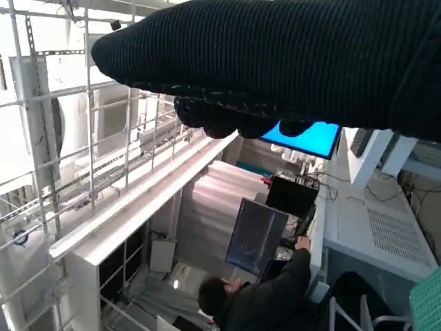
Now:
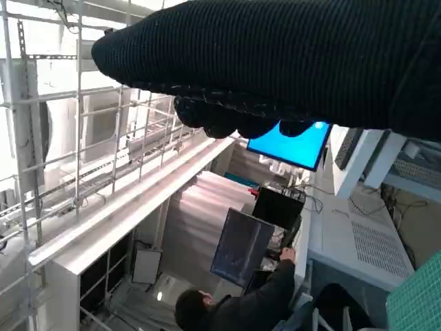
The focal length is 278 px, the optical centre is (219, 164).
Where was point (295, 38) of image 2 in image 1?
on the gripper
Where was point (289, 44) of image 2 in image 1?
on the gripper
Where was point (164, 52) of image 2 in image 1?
on the gripper
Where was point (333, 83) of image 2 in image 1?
on the gripper
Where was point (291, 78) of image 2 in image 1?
on the gripper
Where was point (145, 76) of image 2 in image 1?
on the gripper
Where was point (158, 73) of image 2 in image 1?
on the gripper
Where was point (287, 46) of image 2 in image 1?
on the gripper
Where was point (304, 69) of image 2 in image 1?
on the gripper
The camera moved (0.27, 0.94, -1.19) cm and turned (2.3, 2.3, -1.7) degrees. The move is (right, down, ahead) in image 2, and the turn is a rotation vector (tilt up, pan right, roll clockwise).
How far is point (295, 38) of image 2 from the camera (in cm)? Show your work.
In image 1: it moves with the camera, so can't triangulate
Depth by eye ≈ 5.8 cm
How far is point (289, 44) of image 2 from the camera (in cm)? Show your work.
In image 1: it moves with the camera, so can't triangulate
Depth by eye ≈ 5.8 cm
